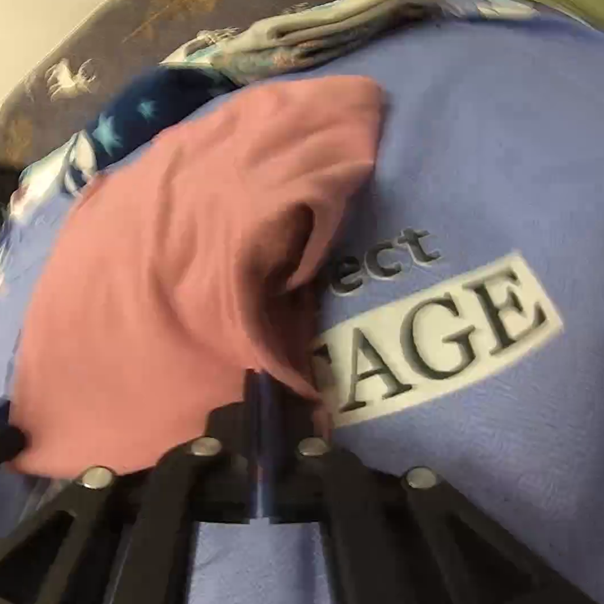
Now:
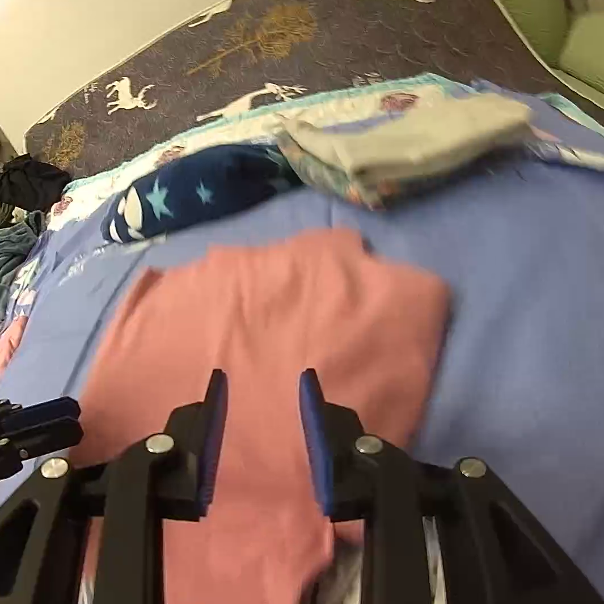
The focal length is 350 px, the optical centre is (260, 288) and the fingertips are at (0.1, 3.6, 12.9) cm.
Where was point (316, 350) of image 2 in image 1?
[250, 151]
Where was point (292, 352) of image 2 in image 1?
[226, 168]
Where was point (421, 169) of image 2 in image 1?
[337, 23]
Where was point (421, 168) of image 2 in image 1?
[337, 23]
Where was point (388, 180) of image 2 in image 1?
[308, 35]
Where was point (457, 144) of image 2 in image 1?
[368, 2]
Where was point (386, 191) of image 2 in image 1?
[307, 44]
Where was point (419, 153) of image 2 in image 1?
[333, 13]
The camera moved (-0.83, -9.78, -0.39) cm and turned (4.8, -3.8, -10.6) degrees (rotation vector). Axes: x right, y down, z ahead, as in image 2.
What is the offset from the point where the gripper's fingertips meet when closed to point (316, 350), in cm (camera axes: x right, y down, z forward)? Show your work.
Match in image 1: (250, 151)
Lens distortion: small
With the camera's turn undone = (250, 151) rotated by (-4.8, 3.8, 10.6) degrees = (295, 186)
Shift in y = 186 - 350 = -164 px
Pixels from centre = 186 - 288 = -102 px
Depth = (focal length × move down - pixels from centre × move ahead) / shift = (350 × (-9.78) - (-102) × (-0.39)) / (-164) = (-3423 - 39.78) / (-164) = -3462.78 / (-164) = 21.1 cm
Right of the camera = (x - centre x) × depth / focal length = (316 - 260) × 21.1 / 350 = 3.4 cm
Down from the camera = (y - centre y) × depth / focal length = (350 - 288) × 21.1 / 350 = 3.7 cm
From the fingertips = (right, down, depth) - fingertips = (3.4, 3.7, 21.1) - (0.1, 3.6, 12.9) = (3.3, 0.1, 8.2) cm
Between the fingers? no
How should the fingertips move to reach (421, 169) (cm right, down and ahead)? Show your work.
Match in image 1: (337, 23)
Lens distortion: too large to triangulate
Depth by eye ≈ 25.6 cm
Right of the camera ≈ 13.4 cm
Down from the camera ≈ -9.9 cm
From the fingertips = (right, down, depth) - fingertips = (13.4, -9.9, 25.6) - (0.1, 3.6, 12.9) = (13.3, -13.5, 12.7) cm
Between the fingers? no
